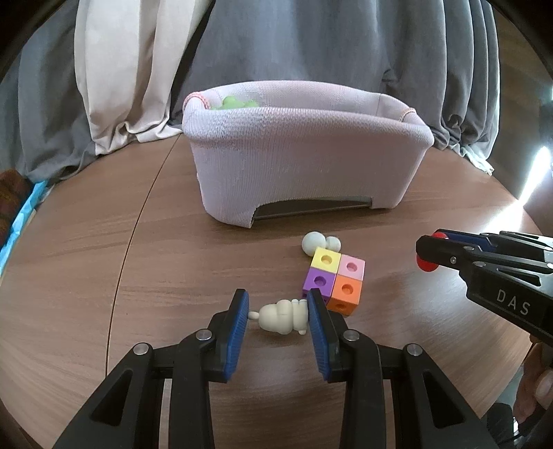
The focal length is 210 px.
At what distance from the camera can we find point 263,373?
11.4 centimetres

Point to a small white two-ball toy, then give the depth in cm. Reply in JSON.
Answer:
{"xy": [320, 242], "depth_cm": 16.6}

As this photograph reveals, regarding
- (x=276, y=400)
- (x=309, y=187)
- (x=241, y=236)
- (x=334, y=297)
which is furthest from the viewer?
(x=241, y=236)

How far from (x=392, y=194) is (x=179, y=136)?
0.407 m

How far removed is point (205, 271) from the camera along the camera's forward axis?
0.541ft

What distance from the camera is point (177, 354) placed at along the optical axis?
63mm

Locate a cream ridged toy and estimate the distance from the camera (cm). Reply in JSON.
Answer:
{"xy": [282, 315], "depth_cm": 10.9}

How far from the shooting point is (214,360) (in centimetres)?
6.7

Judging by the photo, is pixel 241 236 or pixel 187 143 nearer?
pixel 241 236

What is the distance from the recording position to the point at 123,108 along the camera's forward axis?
11.52 inches

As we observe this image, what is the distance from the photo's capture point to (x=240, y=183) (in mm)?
155

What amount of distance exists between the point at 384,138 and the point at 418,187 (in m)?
0.191

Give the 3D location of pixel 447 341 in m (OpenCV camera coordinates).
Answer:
(0.140, 0.084, 0.119)

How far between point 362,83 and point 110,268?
57.8 centimetres

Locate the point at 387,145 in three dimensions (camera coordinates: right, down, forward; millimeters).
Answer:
(88, -75, 141)

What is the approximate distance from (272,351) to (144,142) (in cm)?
48.7

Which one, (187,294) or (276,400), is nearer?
(276,400)

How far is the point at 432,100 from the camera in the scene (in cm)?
32.5

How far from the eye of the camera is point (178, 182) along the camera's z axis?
0.833 feet

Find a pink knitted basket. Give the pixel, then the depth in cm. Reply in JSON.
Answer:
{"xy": [304, 162], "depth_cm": 14.8}
